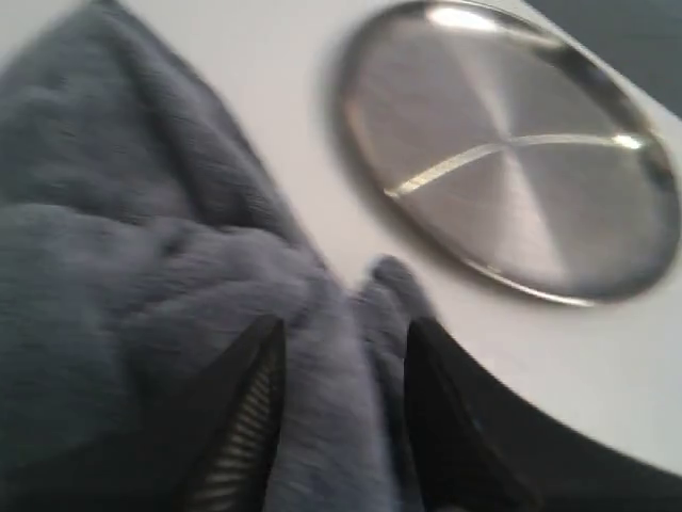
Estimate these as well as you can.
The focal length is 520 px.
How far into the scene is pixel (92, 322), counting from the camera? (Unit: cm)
Around 15.1 centimeters.

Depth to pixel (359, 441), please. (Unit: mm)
Around 149 millimeters.

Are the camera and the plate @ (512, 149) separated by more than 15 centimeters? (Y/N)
Y.

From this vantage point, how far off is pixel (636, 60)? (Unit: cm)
Around 85.9 centimeters.

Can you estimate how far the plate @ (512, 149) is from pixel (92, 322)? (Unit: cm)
Around 31.5 centimeters.

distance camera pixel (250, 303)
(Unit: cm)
Around 16.8 centimeters.

